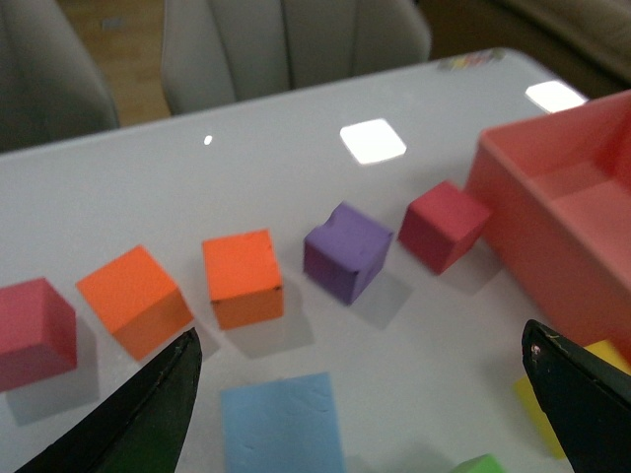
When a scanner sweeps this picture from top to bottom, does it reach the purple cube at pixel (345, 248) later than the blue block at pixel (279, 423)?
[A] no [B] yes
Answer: A
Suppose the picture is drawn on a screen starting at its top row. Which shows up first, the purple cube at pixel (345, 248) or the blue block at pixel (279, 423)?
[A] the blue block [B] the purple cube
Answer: B
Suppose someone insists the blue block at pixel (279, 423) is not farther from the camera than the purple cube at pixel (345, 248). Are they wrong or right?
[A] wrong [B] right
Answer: B
